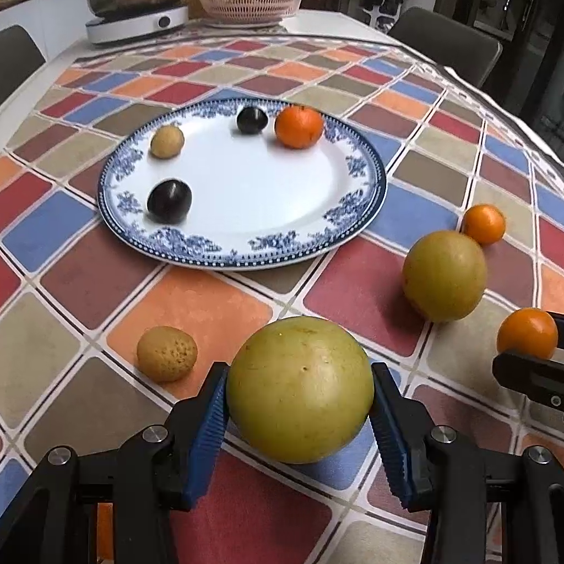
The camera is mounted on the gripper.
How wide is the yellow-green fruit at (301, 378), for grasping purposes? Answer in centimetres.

about 4.4 centimetres

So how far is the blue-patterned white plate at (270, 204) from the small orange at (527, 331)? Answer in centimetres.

about 17.5 centimetres

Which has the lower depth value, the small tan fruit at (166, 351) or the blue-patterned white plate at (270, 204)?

the small tan fruit

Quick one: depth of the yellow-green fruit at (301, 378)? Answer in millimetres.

about 88 millimetres

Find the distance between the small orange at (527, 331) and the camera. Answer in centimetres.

about 13.1 centimetres

